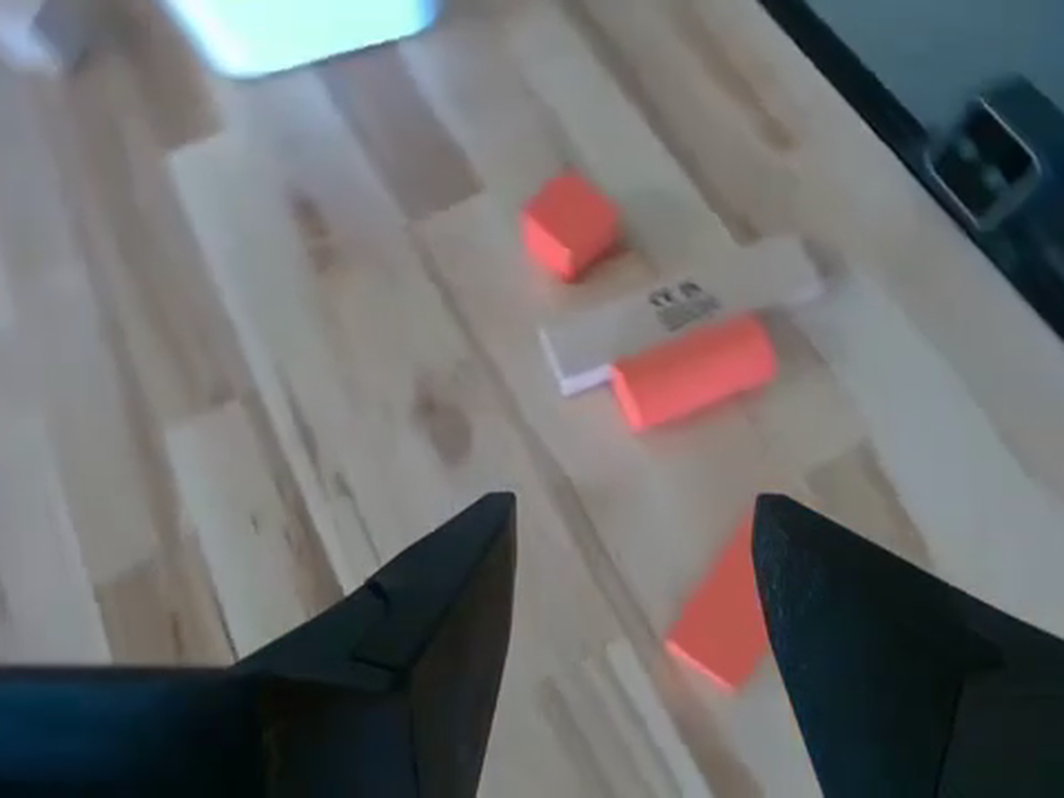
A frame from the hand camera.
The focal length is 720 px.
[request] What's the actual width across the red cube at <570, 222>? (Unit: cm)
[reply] 3.8 centimetres
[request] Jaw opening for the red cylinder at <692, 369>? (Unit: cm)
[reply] 3.1 centimetres
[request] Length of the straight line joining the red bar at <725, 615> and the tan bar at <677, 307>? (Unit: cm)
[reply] 12.5 centimetres
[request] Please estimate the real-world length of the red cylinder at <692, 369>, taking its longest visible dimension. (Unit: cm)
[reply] 6.5 centimetres
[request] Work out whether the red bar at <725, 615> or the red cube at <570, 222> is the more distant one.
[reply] the red cube
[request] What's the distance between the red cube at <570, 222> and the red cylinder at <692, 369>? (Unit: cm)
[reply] 8.1 centimetres
